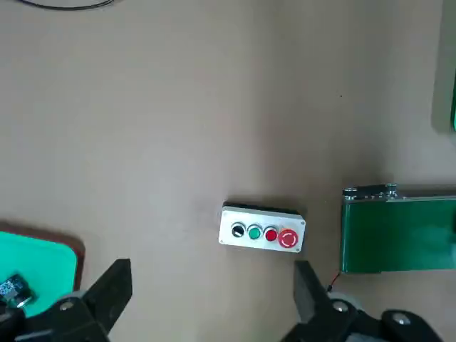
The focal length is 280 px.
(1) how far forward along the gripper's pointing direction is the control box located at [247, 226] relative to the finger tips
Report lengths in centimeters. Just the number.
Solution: 38.9
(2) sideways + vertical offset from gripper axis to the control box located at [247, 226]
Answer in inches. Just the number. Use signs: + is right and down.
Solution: [1.5, 4.0]
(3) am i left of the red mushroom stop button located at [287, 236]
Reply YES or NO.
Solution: YES
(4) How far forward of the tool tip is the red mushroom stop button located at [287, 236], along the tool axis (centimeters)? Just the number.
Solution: 37.5
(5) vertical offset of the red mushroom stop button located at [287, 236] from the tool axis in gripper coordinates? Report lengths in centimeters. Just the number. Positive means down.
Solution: 11.9
